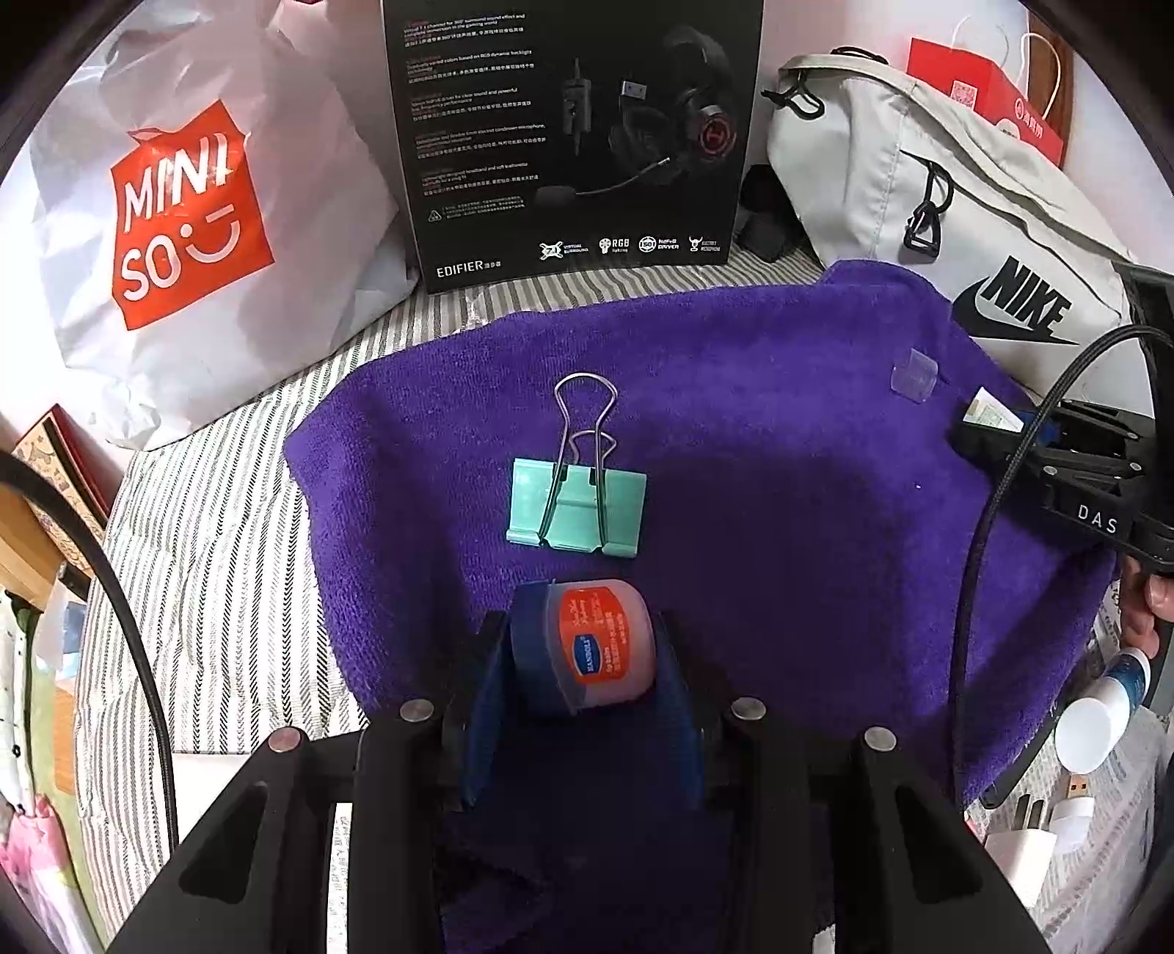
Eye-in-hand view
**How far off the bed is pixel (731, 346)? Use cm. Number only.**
1.7

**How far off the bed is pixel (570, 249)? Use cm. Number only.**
1.8

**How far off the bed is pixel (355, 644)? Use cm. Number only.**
3.7

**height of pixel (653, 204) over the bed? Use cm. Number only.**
4.8

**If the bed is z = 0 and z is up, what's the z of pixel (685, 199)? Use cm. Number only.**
5.1

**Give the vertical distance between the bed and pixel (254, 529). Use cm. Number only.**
0.0

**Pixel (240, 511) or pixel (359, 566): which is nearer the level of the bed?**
pixel (240, 511)

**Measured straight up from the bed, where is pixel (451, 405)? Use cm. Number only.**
2.3

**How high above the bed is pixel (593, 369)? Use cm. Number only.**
2.0

